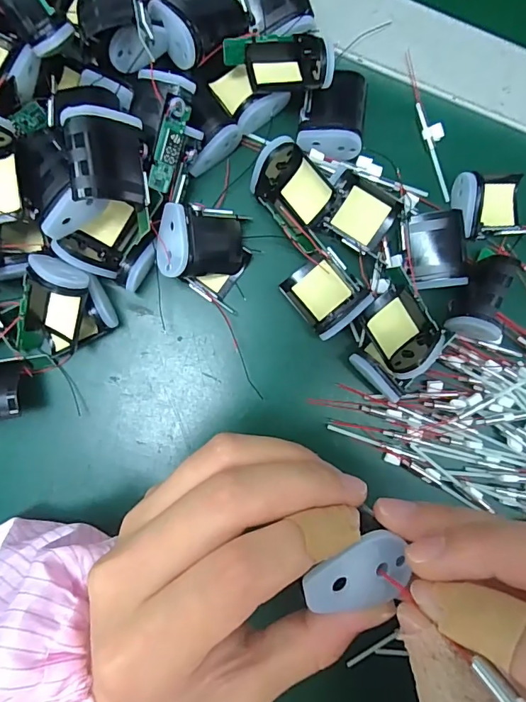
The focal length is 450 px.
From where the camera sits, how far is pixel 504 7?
86.2 cm

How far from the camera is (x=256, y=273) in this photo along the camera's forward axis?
262 millimetres

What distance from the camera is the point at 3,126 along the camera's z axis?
0.200 meters

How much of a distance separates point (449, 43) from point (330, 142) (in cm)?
10.2

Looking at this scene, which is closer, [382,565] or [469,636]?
[469,636]

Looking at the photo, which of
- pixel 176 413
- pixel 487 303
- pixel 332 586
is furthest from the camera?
pixel 176 413

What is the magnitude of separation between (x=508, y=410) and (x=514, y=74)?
20.4 centimetres

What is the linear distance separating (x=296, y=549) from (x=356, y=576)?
0.027m

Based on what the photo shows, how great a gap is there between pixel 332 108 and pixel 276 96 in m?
0.033

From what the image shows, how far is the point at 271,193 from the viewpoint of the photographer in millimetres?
251

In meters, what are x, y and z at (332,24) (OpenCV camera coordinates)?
(0.040, -0.190, 0.261)

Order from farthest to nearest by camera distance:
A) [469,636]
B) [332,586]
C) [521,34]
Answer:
[521,34] → [332,586] → [469,636]

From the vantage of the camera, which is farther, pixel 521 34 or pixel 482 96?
pixel 521 34

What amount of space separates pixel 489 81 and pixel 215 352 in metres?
0.232

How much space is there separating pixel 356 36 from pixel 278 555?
0.284 metres

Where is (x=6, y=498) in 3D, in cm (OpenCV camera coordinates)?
(-14.3, 8.2, 24.9)

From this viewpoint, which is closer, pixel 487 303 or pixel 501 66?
pixel 487 303

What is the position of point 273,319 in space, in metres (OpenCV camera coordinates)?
(0.006, -0.019, 0.263)

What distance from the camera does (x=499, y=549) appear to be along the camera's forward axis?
119 millimetres

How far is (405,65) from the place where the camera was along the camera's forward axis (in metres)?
0.265

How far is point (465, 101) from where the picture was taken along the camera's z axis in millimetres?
269

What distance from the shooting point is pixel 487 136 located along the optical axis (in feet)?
0.877

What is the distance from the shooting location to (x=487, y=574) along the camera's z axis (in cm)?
11.9
